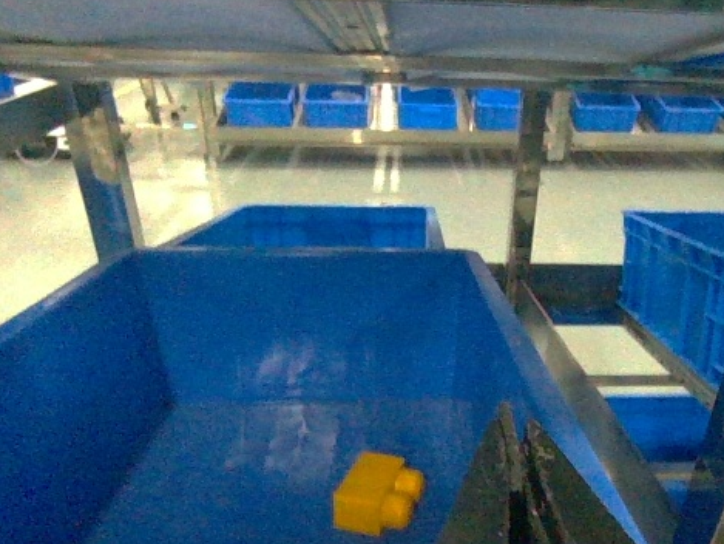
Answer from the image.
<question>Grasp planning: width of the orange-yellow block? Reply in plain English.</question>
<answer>Looks like 0.060 metres.</answer>
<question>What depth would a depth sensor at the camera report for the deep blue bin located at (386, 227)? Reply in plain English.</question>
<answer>It's roughly 1.078 metres from the lens.</answer>
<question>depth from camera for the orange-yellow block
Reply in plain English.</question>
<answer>Maybe 0.475 metres.</answer>
